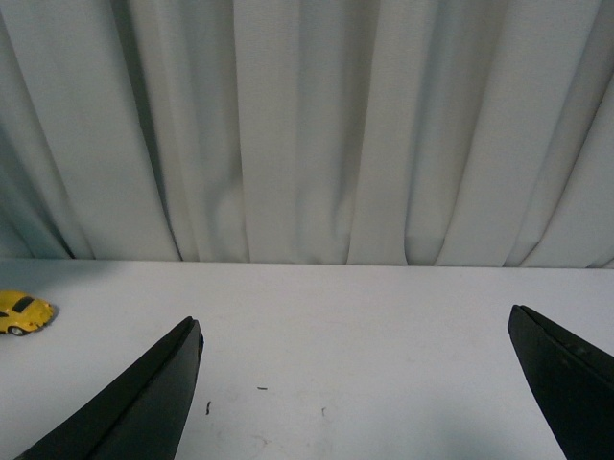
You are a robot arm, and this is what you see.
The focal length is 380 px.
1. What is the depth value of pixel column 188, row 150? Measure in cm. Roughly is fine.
45 centimeters
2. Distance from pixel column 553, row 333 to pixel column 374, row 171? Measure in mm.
379 millimeters
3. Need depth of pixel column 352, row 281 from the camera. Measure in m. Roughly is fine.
0.53 meters
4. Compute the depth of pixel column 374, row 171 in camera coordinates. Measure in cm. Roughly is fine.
45 centimeters
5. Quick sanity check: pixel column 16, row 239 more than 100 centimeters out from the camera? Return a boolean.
false
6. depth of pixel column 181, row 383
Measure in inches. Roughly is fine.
3 inches
